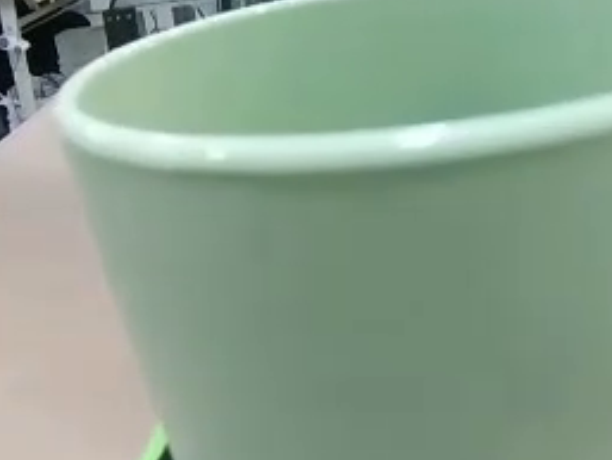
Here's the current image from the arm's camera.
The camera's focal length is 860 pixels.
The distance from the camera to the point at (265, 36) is 11.5 centimeters.
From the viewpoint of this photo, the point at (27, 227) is 48.4 centimeters away.
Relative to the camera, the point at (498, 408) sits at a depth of 6.5 centimeters.
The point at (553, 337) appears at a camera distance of 6.2 centimeters.
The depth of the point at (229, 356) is 7.0 centimeters.
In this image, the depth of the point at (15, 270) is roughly 43.4 centimeters.
